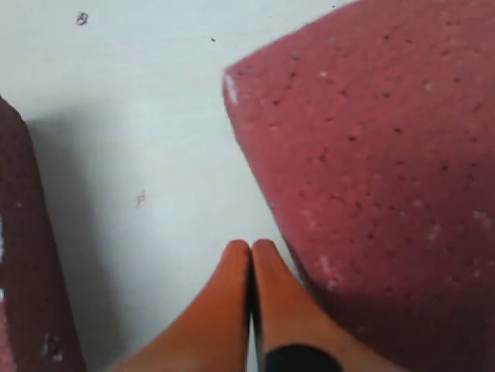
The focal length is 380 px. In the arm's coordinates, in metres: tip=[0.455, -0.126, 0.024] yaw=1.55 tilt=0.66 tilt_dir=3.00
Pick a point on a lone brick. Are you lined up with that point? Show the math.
Lone brick: pixel (31, 271)
Spot straight below the gripper: (241, 274)
Offset right in the picture ~ -0.073 m
Offset up in the picture ~ -0.001 m
Picture right, in the arm's axes = (cos(yaw), sin(yaw)) = (cos(1.55), sin(1.55)) = (0.021, 1.000)
Picture up, in the arm's axes = (-sin(yaw), cos(yaw)) = (-1.000, 0.021)
Move = offset right * picture right + offset up * picture up = -0.073 * (0.021, 1.000) + (-0.001) * (-1.000, 0.021) = (-0.001, -0.073) m
New position = tip + move = (0.455, -0.126) + (-0.001, -0.073) = (0.454, -0.199) m
Distance to move = sqrt((-0.001)**2 + (-0.073)**2) = 0.073 m
Lined up (within 0.02 m)? 0.073 >= 0.02, so no
